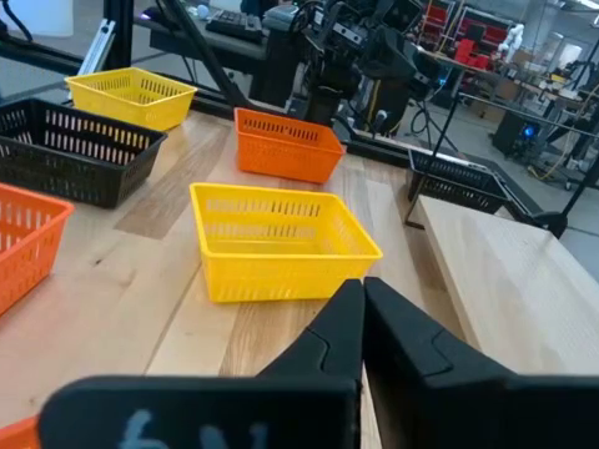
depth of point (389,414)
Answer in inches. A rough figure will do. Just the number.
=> 3
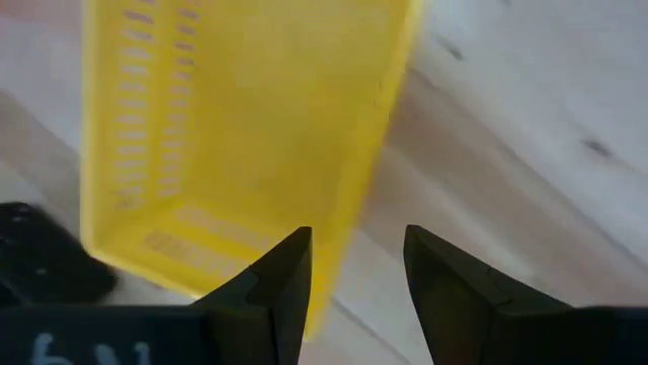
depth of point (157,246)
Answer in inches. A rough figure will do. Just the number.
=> 6
